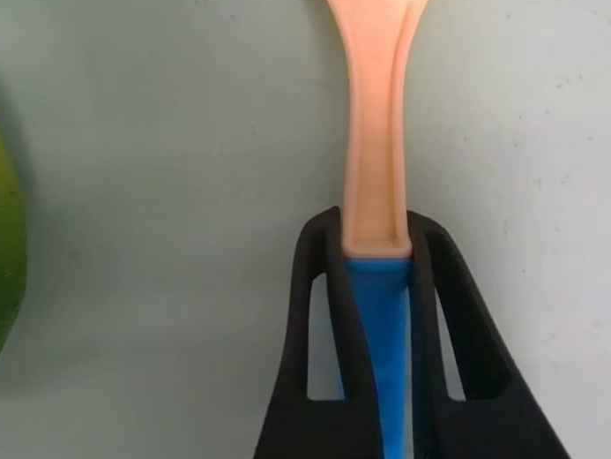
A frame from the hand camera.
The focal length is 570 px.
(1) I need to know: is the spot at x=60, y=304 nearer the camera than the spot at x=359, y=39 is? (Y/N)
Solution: N.
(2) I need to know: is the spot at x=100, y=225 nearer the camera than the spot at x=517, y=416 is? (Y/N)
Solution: N.
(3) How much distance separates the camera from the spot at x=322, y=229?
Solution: About 115mm.
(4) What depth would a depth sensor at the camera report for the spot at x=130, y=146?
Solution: About 132mm.
